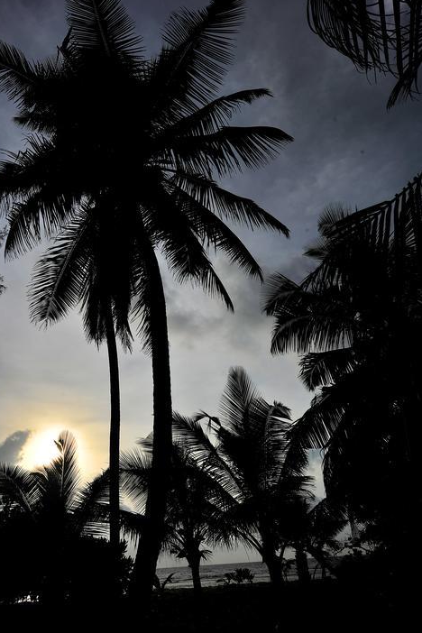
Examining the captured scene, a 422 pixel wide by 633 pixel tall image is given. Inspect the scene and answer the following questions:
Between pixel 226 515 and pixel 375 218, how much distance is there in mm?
11160

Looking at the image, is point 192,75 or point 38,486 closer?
point 192,75

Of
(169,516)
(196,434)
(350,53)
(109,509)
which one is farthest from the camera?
(169,516)

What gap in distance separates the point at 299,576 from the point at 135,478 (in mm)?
6717

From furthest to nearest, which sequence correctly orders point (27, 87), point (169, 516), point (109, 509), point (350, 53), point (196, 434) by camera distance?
point (169, 516) → point (196, 434) → point (109, 509) → point (27, 87) → point (350, 53)

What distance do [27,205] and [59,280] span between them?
1974 mm

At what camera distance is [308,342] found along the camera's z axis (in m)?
11.2

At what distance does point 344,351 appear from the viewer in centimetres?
1103

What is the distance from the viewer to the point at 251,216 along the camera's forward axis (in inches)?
393

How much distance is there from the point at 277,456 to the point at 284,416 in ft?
3.78

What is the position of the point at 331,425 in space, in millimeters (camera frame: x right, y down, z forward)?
(2530, 2292, 9529)

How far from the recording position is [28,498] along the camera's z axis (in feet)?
39.3

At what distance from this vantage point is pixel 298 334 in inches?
449

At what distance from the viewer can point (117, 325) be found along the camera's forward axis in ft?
35.0

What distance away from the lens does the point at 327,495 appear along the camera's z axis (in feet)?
31.0

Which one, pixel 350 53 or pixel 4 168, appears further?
pixel 4 168

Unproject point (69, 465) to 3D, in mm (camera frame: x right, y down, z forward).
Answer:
(-3774, 3992, 11750)

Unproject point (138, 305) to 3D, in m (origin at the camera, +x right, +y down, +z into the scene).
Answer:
(-1.63, -0.25, 10.02)

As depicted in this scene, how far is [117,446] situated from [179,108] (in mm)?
7942

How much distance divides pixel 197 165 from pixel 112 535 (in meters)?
8.42

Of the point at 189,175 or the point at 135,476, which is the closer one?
the point at 189,175

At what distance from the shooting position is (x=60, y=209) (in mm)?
9332

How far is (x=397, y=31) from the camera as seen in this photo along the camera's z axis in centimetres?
183
